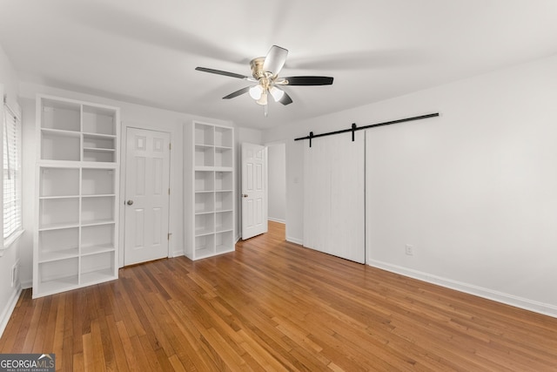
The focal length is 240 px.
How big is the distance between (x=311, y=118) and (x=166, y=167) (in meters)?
2.74

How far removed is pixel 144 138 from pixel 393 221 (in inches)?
159

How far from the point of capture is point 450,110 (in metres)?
2.91

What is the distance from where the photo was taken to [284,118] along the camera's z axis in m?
4.61

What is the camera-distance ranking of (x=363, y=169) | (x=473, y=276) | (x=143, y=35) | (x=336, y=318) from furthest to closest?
1. (x=363, y=169)
2. (x=473, y=276)
3. (x=336, y=318)
4. (x=143, y=35)

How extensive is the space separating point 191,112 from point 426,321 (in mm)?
4347

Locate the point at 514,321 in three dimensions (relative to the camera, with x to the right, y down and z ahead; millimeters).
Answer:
(2220, 1276, 2225)

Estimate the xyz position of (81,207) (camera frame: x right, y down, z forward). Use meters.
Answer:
(-2.59, 0.29, 3.11)

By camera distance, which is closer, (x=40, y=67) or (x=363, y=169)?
(x=40, y=67)

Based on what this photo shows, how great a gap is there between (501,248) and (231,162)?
396 cm

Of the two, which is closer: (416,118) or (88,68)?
(88,68)

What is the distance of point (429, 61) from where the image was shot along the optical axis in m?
2.37

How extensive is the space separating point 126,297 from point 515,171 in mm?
4467

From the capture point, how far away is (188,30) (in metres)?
1.88

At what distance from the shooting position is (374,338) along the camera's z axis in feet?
6.57

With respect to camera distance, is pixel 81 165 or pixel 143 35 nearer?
pixel 143 35

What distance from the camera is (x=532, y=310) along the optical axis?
2.40 metres

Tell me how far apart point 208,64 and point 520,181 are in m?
3.47

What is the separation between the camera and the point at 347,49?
213 centimetres

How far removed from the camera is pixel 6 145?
2.32 metres

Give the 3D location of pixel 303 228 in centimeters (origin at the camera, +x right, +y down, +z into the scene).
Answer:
(50, 85, 473)

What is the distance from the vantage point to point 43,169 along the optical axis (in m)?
2.96

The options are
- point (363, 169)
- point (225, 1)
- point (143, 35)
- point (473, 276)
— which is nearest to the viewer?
point (225, 1)
